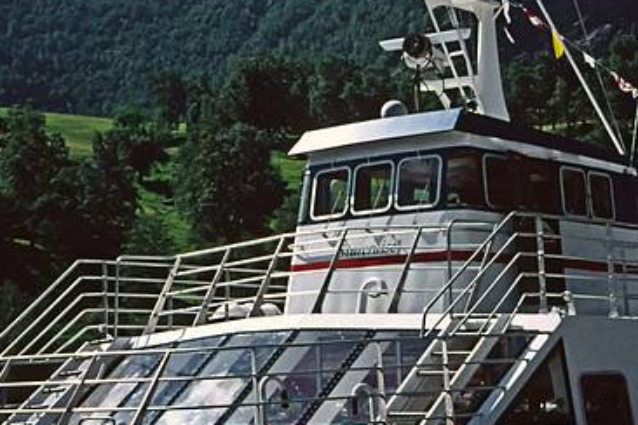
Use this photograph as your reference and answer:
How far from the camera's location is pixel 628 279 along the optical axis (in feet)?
55.9

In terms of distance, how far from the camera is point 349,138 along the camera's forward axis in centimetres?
1833

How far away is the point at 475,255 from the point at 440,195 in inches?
97.0

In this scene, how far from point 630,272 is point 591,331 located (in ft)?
13.1

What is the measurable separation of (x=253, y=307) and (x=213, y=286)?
2.03 ft

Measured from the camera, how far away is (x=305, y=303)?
1780 centimetres

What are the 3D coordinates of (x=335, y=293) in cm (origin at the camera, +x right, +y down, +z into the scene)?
(22, 104, 1758)

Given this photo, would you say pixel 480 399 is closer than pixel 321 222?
Yes

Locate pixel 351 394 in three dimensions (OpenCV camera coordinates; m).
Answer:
(0.36, 1.99, 14.98)

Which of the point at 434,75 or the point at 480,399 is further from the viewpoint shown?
the point at 434,75

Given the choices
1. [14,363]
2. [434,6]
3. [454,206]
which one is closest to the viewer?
[14,363]

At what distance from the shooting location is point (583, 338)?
15387 millimetres

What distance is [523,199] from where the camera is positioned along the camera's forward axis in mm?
18097

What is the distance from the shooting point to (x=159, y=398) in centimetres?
1599

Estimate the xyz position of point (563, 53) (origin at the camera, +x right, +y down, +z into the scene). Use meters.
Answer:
(4.30, -2.80, 23.67)

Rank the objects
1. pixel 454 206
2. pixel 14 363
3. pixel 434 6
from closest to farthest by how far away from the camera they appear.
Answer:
pixel 14 363, pixel 454 206, pixel 434 6

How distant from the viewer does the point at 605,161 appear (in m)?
19.6

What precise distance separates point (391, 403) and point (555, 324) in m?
2.44

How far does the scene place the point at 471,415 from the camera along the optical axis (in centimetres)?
1427

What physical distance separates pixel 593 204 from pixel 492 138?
2408 mm

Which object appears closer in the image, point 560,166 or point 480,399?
point 480,399

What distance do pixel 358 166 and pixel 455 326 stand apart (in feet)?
14.0

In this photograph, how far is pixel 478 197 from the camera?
1754 centimetres
